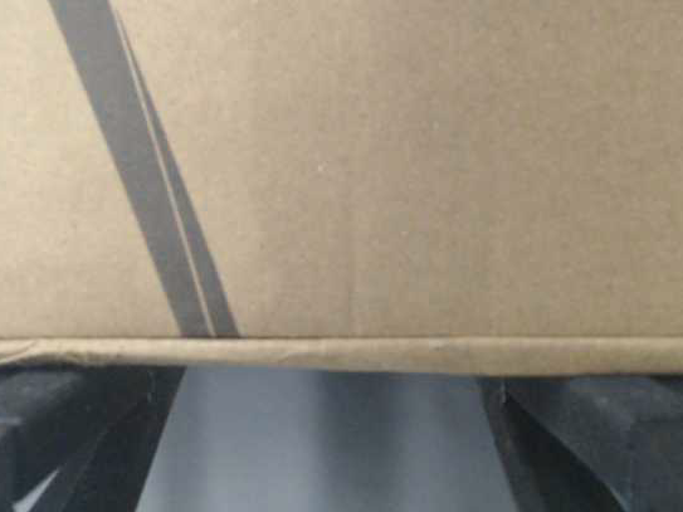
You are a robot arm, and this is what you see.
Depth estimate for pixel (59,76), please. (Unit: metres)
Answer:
0.088 m
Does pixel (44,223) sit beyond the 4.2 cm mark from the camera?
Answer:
Yes
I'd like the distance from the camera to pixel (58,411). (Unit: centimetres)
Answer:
9.6 cm
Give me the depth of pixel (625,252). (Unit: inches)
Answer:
3.6 in
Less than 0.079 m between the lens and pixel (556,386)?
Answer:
No
